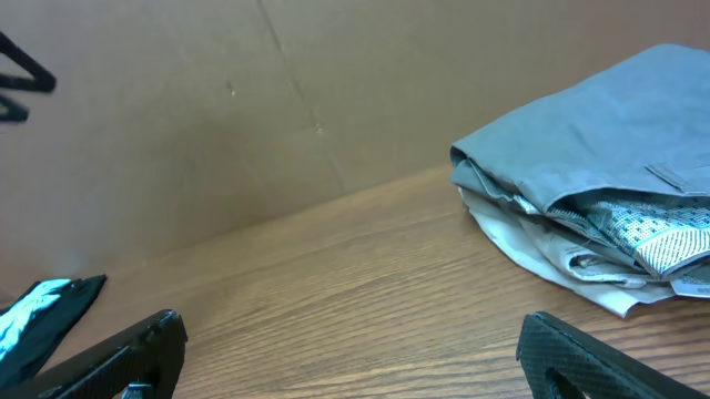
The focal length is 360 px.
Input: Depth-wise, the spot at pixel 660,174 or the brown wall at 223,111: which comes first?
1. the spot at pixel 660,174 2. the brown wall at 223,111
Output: 1
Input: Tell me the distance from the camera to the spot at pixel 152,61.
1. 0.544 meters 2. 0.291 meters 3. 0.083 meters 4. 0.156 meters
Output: 1
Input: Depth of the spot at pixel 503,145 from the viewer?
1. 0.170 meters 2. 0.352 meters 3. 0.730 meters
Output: 2
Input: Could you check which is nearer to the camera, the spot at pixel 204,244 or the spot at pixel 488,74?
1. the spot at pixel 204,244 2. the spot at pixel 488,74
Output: 2
